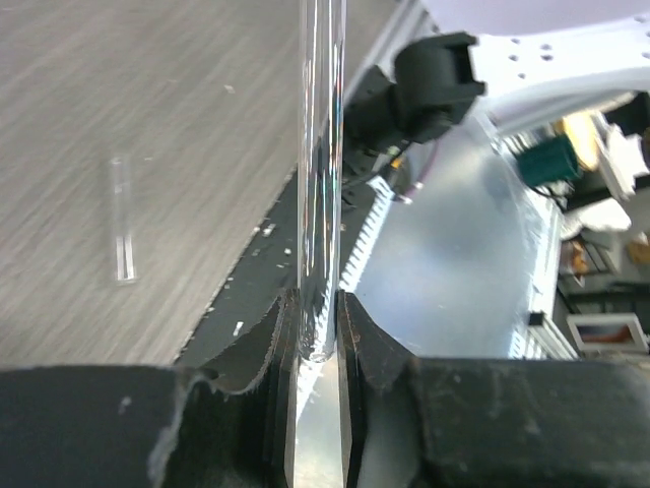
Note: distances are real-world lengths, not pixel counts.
The straight-line distance between the spot at 347,359 and the spot at 509,236 is 0.698 metres.
Taking the spot at 347,359 as the reference, the spot at 311,43 is farther away by 0.046 metres.
The camera sees the spot at 603,326 at a depth of 3.072 metres.
In camera coordinates, the spot at 456,318 has a depth of 0.554 metres.
For the spot at 150,449 versus the spot at 66,329, the deeper object is the spot at 66,329.
